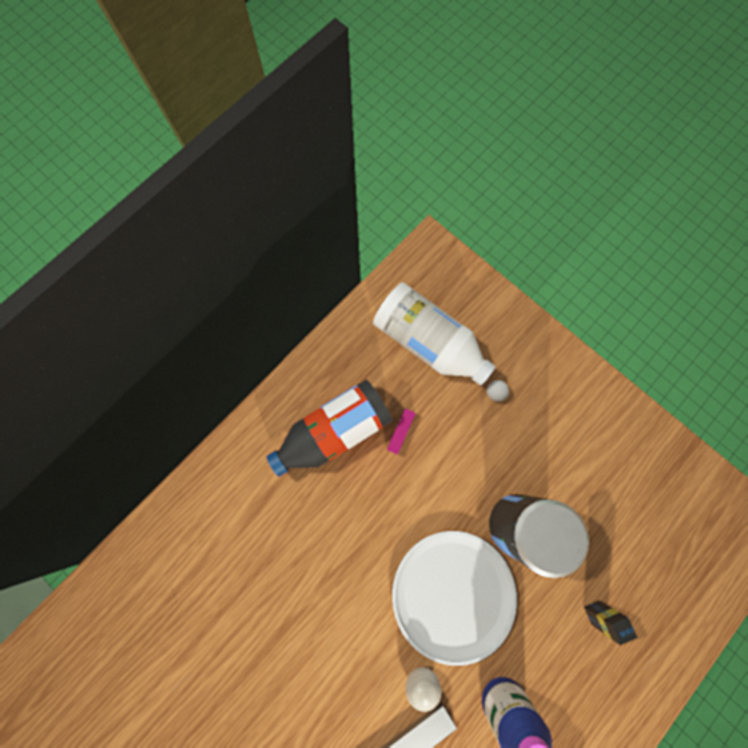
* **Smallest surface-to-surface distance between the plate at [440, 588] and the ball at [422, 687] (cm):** 1.0cm
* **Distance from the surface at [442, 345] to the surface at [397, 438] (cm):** 12.9cm
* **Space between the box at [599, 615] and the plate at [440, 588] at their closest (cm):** 8.3cm
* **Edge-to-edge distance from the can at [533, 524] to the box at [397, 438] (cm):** 13.4cm
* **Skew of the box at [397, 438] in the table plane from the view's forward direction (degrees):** 22 degrees
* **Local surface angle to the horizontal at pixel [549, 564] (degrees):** 1 degree
